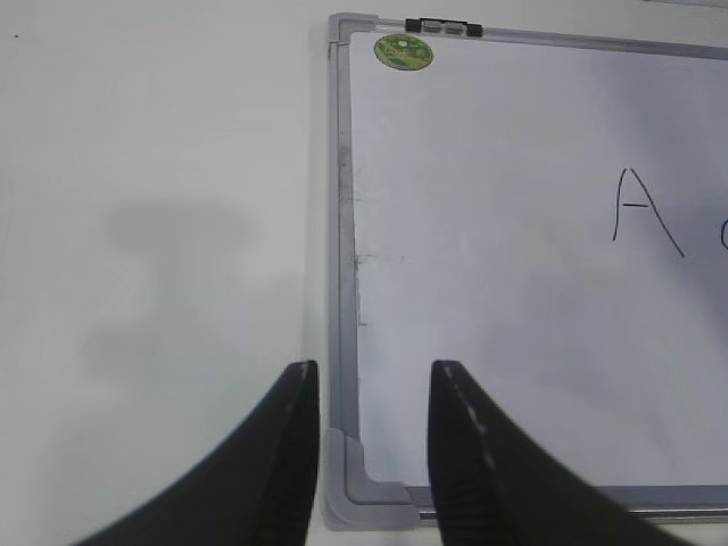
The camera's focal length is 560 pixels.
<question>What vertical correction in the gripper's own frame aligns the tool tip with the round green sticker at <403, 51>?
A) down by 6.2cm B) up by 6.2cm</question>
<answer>B</answer>
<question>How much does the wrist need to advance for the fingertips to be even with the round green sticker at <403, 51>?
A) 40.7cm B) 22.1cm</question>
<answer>A</answer>
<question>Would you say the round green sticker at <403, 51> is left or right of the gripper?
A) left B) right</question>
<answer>B</answer>
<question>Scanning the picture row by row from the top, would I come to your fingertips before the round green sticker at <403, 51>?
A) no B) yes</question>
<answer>A</answer>
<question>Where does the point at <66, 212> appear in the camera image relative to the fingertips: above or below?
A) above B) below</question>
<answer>A</answer>
